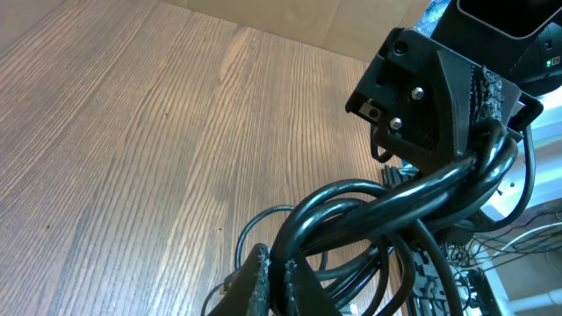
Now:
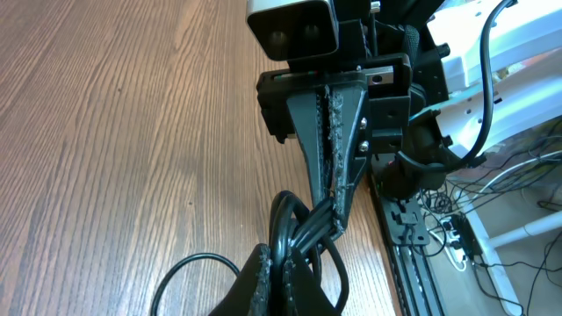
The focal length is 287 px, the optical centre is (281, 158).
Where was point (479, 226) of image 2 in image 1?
[499, 287]
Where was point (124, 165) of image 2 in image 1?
[163, 185]
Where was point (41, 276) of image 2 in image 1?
[79, 283]
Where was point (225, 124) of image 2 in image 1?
[258, 156]
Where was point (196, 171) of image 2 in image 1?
[228, 198]
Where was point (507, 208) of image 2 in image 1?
[529, 270]
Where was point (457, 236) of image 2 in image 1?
[474, 294]
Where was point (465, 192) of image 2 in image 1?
[485, 247]
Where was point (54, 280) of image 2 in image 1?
[90, 288]
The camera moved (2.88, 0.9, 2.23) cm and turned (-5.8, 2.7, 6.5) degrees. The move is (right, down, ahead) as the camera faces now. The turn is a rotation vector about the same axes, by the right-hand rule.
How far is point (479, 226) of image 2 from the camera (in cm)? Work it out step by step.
Same point in image 1: (499, 287)
Lens distortion: small
With the camera's turn undone = (499, 287) rotated by (5.8, -2.7, -6.5) degrees = (482, 227)
Shift in x = 482 - 479 = 3 px, too small to triangulate
Estimated depth ~ 156.7 cm
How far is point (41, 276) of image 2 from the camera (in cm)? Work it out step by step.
Same point in image 1: (79, 283)
Lens distortion: small
With the camera's turn undone = (79, 283) rotated by (5.8, -2.7, -6.5) degrees = (81, 276)
Shift in x = 81 - 41 = 40 px
Pixels from centre = 81 - 281 = -200 px
Depth = (focal length * move right - pixels from centre * move ahead) / shift = (287 * 2.88 - (-200) * 2.23) / 40 = (826.56 - (-446)) / 40 = 1272.56 / 40 = 31.8 cm
